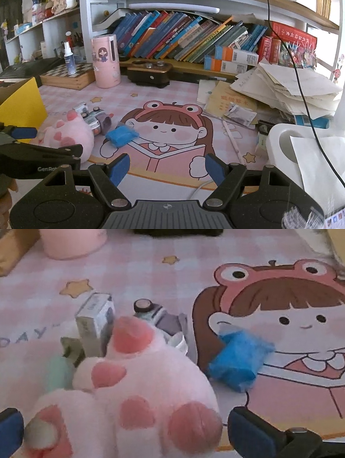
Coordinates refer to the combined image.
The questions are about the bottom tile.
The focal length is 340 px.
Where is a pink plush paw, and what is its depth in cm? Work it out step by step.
Pixel: (125, 416)
Opposite edges: (119, 414), (153, 410)
Span in pixels = √((153 − 119)² + (414 − 410)²) = 34 px
True span ≈ 1.4 cm
Distance = focal length × true span / span in pixels = 340 × 1.4 / 34 = 14.0 cm
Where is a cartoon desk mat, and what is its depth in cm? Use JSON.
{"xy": [284, 299], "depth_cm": 29.6}
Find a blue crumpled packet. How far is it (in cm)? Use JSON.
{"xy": [239, 360], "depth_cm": 21.7}
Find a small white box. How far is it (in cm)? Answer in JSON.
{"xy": [96, 314], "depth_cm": 22.2}
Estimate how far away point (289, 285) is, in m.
0.312
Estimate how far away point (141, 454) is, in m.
0.134
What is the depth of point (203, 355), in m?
0.257
